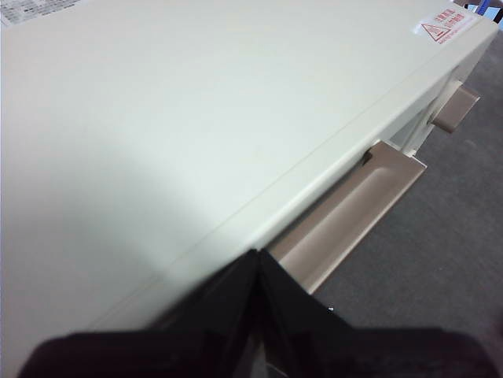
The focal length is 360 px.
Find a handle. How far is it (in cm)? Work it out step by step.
Pixel: (345, 220)
Opposite edges: (331, 193), (368, 231)
Apparent size = sqrt((368 - 331)**2 + (231 - 193)**2) = 53 px
Physical size ~ 2.3 cm
Distance = focal length * physical size / apparent size = 360 * 2.3 / 53 = 15.6 cm
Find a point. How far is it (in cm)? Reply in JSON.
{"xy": [258, 253], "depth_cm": 12.6}
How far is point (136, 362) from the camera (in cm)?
5.2
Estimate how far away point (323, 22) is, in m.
0.215
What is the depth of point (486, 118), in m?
0.507
